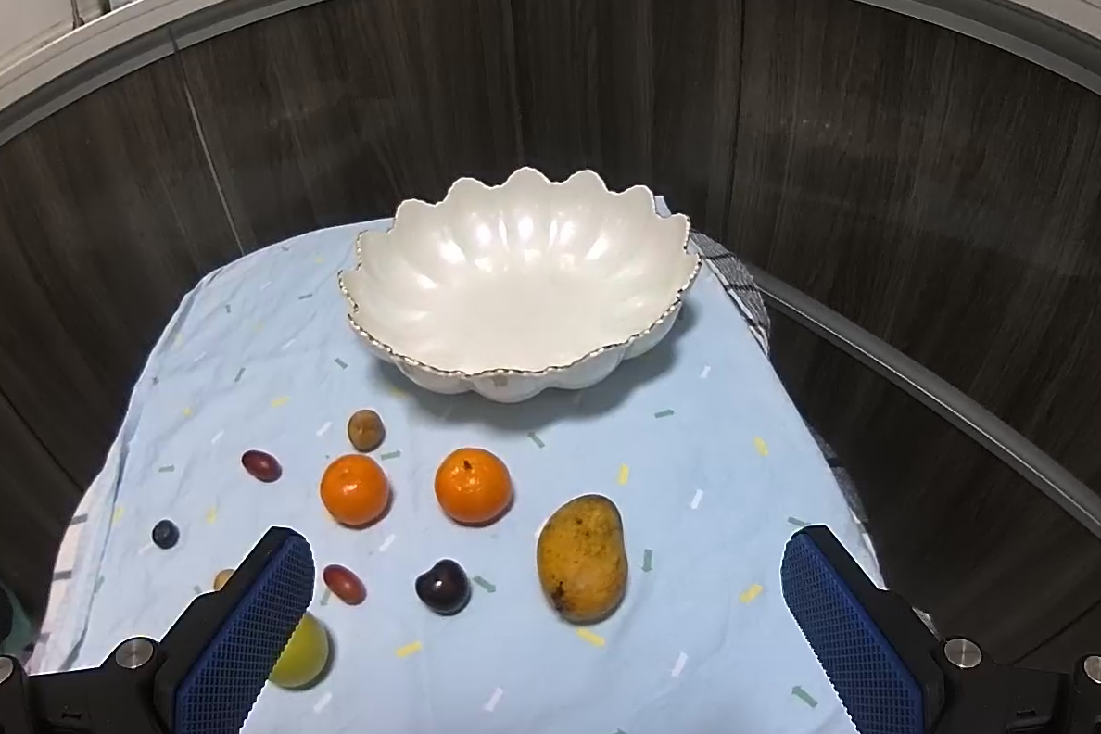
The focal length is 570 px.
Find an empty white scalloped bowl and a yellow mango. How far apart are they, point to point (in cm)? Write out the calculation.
Empty white scalloped bowl: at (521, 281), depth ≈ 52.0 cm
Yellow mango: at (581, 557), depth ≈ 28.5 cm
Gap in the image plane ≈ 18.1 cm
Depth gap = 52.0 − 28.5 = 23.5 cm
Total distance = √(gap in the image plane² + depth gap²) = √(18.1² + 23.5²) = 29.7 cm
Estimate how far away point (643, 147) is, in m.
0.64
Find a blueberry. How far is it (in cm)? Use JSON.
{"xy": [164, 535], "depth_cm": 32.5}
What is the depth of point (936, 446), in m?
0.48
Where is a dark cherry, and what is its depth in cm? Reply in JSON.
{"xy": [443, 585], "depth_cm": 29.2}
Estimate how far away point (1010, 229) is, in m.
0.33
